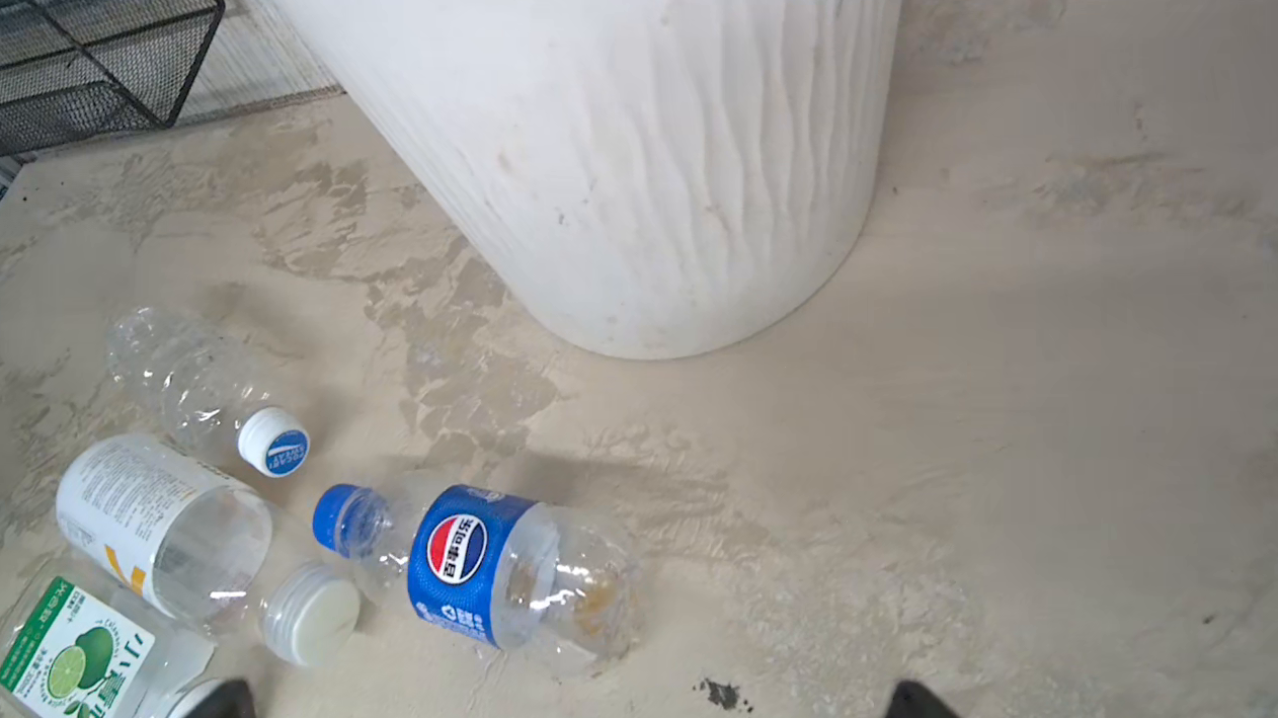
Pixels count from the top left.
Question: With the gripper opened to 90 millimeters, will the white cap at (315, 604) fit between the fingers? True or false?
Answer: True.

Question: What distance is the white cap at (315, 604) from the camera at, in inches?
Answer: 11.8 inches.

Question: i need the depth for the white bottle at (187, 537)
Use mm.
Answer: 331 millimeters.

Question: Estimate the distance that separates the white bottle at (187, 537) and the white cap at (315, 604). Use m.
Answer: 0.082 meters.

